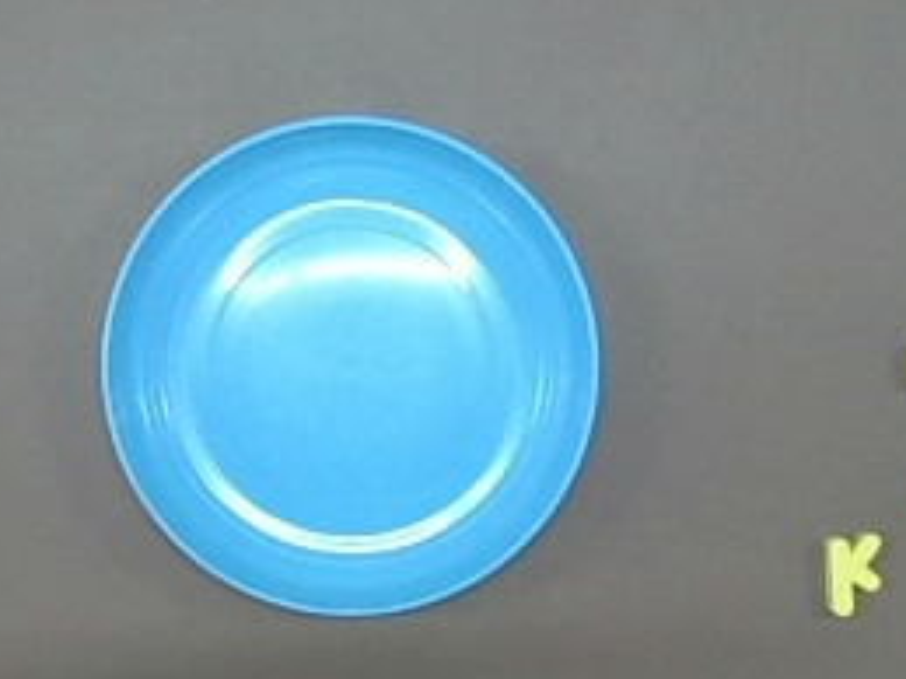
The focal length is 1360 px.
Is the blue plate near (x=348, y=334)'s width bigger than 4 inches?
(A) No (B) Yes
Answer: (B) Yes
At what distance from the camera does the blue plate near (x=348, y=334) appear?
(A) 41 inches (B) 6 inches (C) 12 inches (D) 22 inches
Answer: (D) 22 inches
